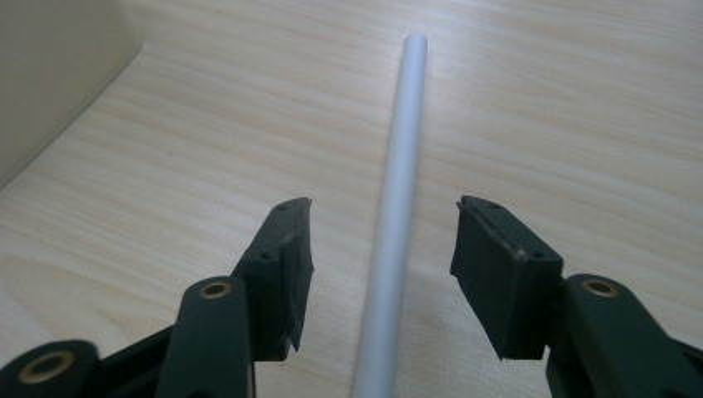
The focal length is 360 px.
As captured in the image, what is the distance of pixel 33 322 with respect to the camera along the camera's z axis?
12.5cm

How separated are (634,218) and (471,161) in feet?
0.23

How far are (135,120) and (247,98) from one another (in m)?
0.05

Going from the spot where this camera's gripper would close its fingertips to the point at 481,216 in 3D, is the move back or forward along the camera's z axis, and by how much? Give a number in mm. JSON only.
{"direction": "back", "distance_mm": 25}

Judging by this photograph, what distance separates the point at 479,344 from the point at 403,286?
0.106ft

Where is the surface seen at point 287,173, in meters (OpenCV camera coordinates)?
(-0.027, -0.012, 0.157)

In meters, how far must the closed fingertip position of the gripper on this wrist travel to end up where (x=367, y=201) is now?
0.04

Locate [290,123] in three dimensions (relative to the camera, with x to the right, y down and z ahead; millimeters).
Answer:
(-28, -36, 170)

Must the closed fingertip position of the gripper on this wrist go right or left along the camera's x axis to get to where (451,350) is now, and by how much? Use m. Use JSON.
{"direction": "right", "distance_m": 0.026}

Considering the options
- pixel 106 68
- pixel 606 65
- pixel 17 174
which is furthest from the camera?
pixel 606 65

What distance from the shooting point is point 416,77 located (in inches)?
7.15

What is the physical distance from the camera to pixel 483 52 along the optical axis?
198 mm

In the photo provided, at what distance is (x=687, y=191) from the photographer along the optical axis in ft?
0.51

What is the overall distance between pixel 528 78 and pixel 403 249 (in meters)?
0.12

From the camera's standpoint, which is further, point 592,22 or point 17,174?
point 592,22

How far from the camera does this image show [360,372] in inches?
4.56

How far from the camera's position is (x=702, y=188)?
15.8 centimetres

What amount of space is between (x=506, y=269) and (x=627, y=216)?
0.12 meters

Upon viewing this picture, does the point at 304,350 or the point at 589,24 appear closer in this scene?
the point at 304,350

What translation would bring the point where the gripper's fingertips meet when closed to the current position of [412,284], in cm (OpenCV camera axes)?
(1.4, 2.3, 2.1)

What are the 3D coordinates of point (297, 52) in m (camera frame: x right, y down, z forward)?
(-0.028, -0.080, 0.195)

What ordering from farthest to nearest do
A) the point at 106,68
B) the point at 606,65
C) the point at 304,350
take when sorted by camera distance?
the point at 606,65, the point at 106,68, the point at 304,350

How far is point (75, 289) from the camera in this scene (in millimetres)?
130

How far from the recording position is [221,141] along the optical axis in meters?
0.16

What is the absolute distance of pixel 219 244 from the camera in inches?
5.50

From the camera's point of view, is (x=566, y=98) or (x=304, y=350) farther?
(x=566, y=98)

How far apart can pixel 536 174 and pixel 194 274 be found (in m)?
0.15
